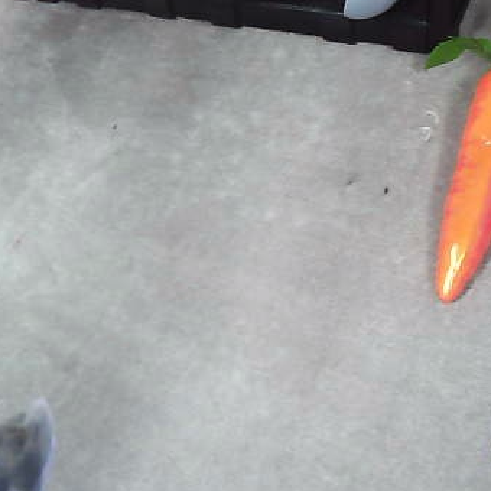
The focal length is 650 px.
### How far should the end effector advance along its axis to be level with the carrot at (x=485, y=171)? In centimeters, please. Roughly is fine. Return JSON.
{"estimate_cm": 24}

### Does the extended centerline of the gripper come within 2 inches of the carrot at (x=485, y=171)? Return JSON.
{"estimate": false}

